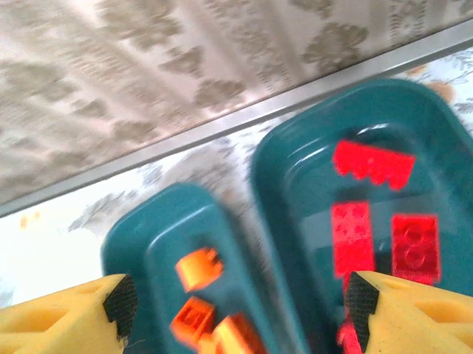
Q1. Is the red lego at (363, 160) narrow enough for gripper fingers that max out at 0.06 m? Format: JSON
A1. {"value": true}

Q2. To get to the red lego at (363, 160) in this view, which way must the orange lego at (201, 267) slide, left or right? Format: JSON
A2. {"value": "right"}

Q3. I need the image direction: is the orange lego at (201, 267) up or down from the red lego at (363, 160) in this shot? Format: JSON
A3. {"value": "down"}

Q4. With respect to the picture, does the orange lego at (201, 267) head down or up to reach the teal tray at (396, 114)? Format: JSON
A4. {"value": "up"}

Q5. The orange lego at (201, 267) stays where it is. Does the teal tray at (396, 114) need to be moved left or right to reach it? Format: JSON
A5. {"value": "left"}

